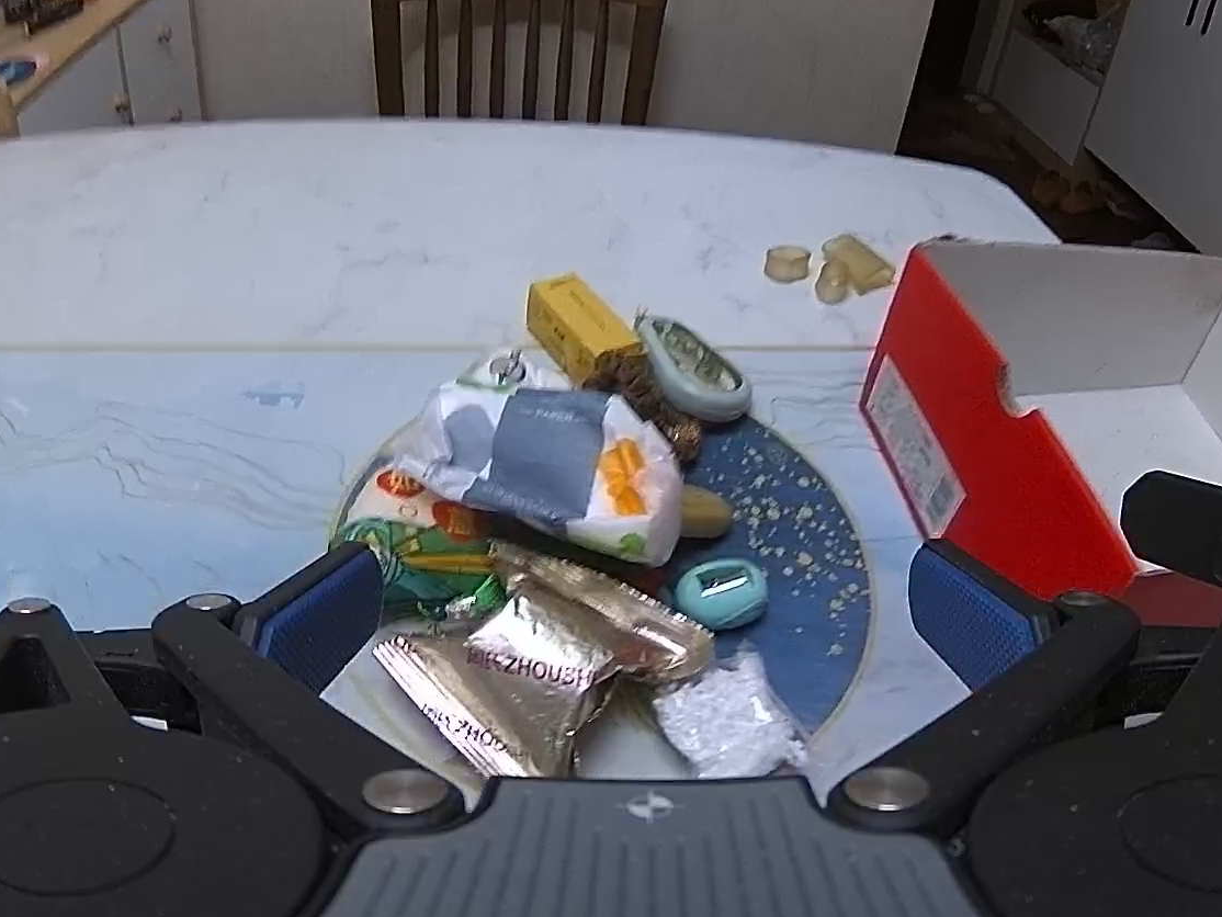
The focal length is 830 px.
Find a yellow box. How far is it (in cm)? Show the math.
Pixel: (574, 321)
Edge pixels: (545, 349), (602, 301)
Apparent span = sqrt((602 - 545)^2 + (349 - 301)^2) = 75 px
True span ≈ 4.2 cm
Depth = focal length * true span / apparent span = 830 * 4.2 / 75 = 46.5 cm
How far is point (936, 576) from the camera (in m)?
0.126
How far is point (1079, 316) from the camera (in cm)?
45.6
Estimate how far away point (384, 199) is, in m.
0.583
